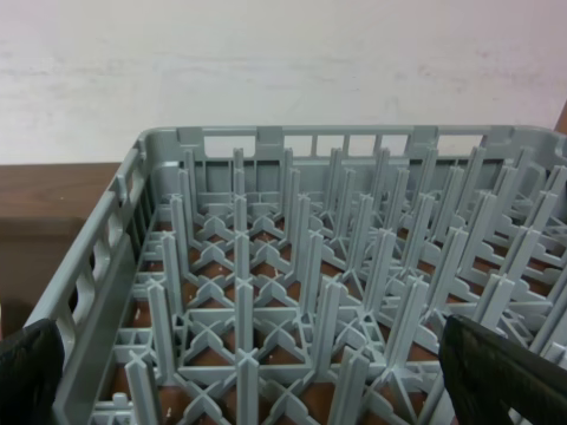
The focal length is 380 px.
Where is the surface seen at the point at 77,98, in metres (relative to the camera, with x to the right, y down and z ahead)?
(-0.297, -0.165, 0.521)

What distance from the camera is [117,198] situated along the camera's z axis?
0.32 metres

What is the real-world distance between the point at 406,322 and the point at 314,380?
0.08m

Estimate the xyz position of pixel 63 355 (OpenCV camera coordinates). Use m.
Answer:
(-0.052, 0.034, 0.086)

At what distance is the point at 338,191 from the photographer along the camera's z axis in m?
0.47

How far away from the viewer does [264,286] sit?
32.9cm

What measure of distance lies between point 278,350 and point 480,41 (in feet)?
1.79

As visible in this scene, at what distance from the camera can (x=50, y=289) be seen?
19.7cm

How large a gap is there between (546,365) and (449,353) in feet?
0.09

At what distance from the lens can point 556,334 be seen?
0.916ft

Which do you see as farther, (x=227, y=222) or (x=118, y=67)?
(x=118, y=67)

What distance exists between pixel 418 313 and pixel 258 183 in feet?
0.90

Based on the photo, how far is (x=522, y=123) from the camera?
0.67m

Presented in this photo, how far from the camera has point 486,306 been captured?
264 millimetres

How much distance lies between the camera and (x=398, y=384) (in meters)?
0.27

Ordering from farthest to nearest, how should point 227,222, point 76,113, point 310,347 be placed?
point 76,113, point 227,222, point 310,347

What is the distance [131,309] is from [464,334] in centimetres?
29.0

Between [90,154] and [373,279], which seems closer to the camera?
[373,279]

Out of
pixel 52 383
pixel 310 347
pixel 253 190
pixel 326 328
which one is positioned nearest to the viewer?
pixel 52 383

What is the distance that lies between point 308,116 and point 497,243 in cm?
31.3

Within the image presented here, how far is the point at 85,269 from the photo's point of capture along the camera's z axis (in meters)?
0.24

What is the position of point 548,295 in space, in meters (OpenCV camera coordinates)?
(0.236, 0.075, 0.368)

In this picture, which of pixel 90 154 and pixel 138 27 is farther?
pixel 90 154
